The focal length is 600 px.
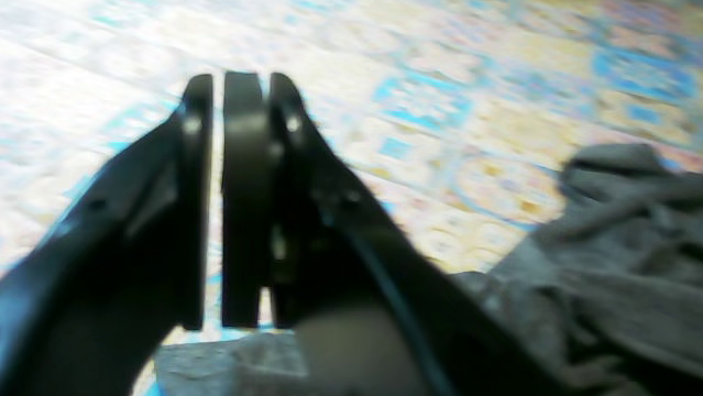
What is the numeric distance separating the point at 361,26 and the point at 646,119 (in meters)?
0.288

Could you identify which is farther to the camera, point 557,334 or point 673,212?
point 673,212

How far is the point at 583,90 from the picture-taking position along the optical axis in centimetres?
60.8

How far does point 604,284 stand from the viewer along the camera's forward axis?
1.223ft

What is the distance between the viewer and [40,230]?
375 mm

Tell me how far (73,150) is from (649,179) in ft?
1.438

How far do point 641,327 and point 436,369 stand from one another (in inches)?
13.11

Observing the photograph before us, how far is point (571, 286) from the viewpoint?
370 mm

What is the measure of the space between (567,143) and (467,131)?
82 mm

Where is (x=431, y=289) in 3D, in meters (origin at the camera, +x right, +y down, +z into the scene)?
(0.009, 0.010, 0.073)

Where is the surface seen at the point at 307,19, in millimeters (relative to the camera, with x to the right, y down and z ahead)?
(-51, -205, 673)

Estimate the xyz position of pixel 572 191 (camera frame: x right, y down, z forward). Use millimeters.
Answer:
(161, -6, 486)

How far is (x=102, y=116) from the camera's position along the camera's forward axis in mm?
482

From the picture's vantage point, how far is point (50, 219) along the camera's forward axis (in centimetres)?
38.5

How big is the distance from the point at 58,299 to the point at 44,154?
428 millimetres

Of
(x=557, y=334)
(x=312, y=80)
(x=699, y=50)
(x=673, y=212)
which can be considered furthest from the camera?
(x=699, y=50)

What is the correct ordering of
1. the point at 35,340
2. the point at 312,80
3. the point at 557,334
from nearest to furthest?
the point at 35,340, the point at 557,334, the point at 312,80

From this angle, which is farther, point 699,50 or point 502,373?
point 699,50

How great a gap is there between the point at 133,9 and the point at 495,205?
0.463 m

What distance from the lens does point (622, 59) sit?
0.672 metres

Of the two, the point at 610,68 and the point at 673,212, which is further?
the point at 610,68

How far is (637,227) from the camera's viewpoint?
1.458ft

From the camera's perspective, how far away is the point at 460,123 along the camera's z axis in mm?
537
